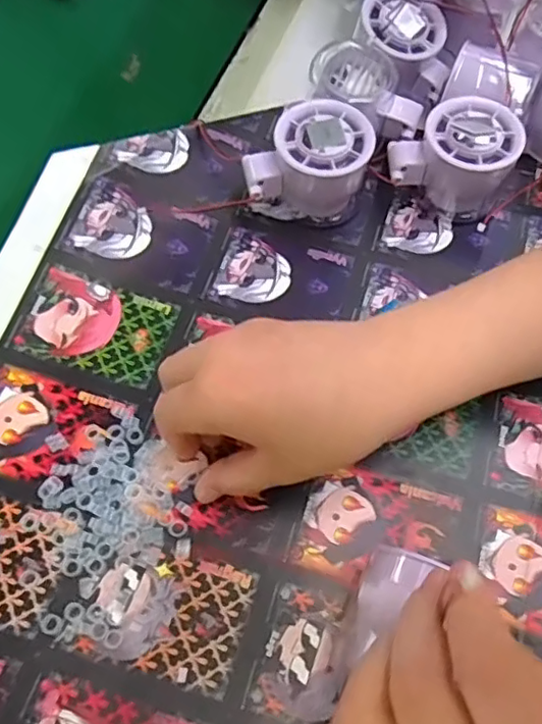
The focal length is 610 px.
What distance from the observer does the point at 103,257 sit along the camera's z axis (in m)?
0.377

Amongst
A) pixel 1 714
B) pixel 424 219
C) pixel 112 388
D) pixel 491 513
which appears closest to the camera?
pixel 1 714

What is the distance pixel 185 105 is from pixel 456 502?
0.506m

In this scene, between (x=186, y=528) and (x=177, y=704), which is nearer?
(x=177, y=704)

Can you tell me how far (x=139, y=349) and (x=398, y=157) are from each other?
0.660 feet

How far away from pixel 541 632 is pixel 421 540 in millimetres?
69

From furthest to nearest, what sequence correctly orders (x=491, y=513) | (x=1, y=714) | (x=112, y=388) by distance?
1. (x=112, y=388)
2. (x=491, y=513)
3. (x=1, y=714)

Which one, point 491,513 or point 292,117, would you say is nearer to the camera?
point 491,513

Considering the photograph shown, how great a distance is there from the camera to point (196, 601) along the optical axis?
0.299 metres

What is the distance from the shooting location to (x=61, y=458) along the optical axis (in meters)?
0.329

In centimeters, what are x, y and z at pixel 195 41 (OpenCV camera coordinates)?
(-7.1, -30.2, 57.8)

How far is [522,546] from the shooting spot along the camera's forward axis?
30.4cm

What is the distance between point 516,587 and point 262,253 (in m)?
0.240

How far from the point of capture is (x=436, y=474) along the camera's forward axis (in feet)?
1.062

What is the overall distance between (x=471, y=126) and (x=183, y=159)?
18.5 cm

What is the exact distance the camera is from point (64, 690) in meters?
0.280

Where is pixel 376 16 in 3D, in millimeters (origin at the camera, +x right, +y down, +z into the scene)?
(71, -230, 402)

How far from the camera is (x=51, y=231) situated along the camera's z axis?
374mm

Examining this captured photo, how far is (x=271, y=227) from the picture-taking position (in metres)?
0.397

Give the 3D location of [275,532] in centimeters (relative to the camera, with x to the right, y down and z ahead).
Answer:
(0.3, 8.8, 31.3)

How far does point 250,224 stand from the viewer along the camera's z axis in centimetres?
39.8

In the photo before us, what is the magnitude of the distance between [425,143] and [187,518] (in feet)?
0.850

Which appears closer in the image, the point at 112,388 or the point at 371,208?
the point at 112,388
